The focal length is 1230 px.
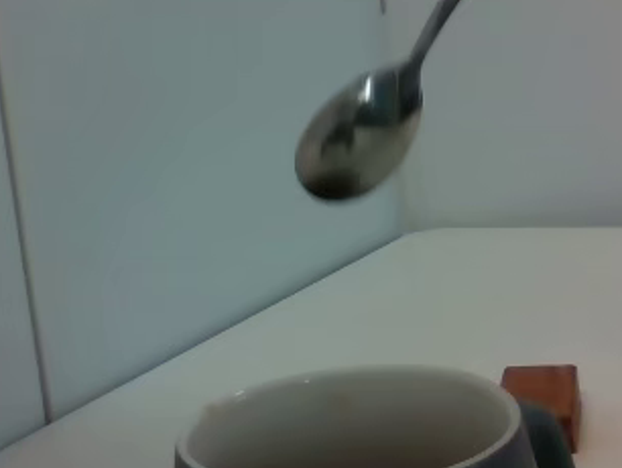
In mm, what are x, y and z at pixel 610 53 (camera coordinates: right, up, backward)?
(173, 105, -744)

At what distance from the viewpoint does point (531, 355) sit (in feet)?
1.85

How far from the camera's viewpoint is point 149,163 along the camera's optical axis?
1.978 feet

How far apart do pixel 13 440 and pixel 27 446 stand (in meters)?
0.01

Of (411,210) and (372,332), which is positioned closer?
(372,332)

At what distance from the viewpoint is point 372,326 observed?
2.082 feet

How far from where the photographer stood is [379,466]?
11.70 inches

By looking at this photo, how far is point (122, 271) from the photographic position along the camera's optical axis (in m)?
0.59

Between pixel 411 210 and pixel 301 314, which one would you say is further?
pixel 411 210

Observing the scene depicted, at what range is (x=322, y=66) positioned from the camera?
732 mm

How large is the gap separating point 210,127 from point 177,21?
0.06 m

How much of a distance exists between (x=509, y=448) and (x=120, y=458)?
282mm

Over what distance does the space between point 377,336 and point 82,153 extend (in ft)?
0.57

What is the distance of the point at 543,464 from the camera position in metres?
0.32

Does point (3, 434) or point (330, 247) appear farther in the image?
point (330, 247)

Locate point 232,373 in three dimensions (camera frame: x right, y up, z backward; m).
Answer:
(-0.037, -0.066, -0.590)

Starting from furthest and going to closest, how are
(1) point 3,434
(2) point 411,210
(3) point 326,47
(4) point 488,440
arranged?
(2) point 411,210 > (3) point 326,47 > (1) point 3,434 > (4) point 488,440

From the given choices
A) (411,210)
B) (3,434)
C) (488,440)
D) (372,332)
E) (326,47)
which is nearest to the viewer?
(488,440)

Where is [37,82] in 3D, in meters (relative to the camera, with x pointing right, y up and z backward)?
(-0.120, 0.067, -0.534)

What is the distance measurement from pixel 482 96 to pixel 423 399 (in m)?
0.51

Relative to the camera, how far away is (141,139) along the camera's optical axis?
59.6 centimetres

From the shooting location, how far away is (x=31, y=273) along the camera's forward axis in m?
0.54

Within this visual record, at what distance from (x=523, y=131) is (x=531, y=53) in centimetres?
4.8
